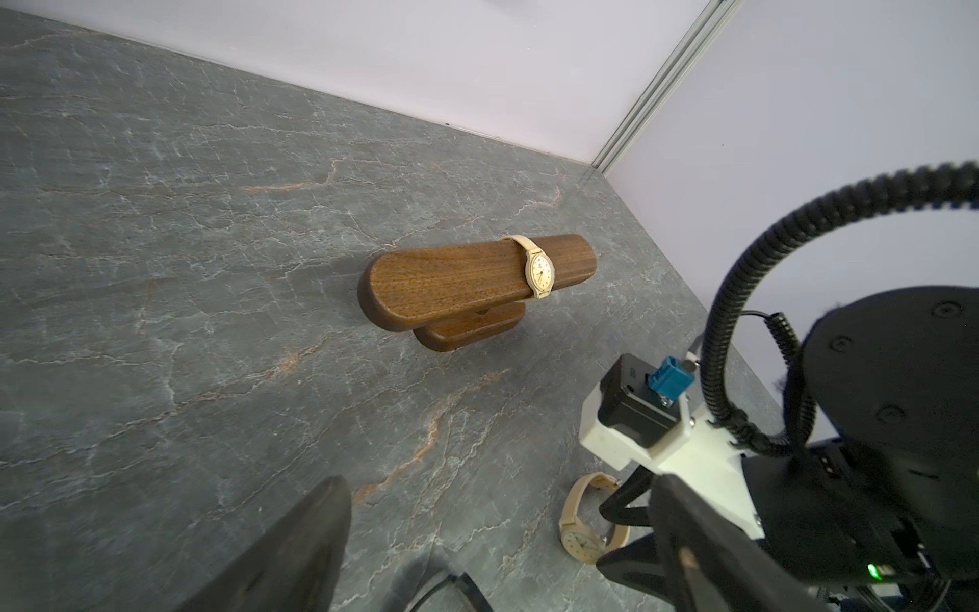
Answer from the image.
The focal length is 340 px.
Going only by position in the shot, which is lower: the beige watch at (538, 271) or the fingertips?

the fingertips

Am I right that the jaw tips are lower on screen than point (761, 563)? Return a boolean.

false

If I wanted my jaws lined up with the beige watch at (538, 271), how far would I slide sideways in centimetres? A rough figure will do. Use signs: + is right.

4

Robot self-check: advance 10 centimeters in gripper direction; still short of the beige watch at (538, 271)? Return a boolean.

true

